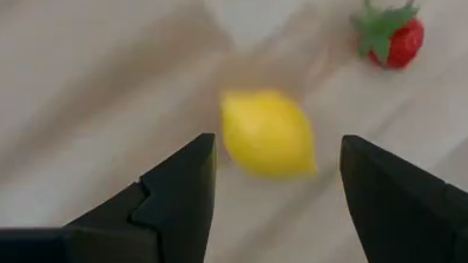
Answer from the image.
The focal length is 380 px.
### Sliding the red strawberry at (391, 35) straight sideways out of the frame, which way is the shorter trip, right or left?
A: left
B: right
B: right

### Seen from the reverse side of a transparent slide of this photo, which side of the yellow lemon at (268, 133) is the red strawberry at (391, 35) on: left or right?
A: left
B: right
A: left

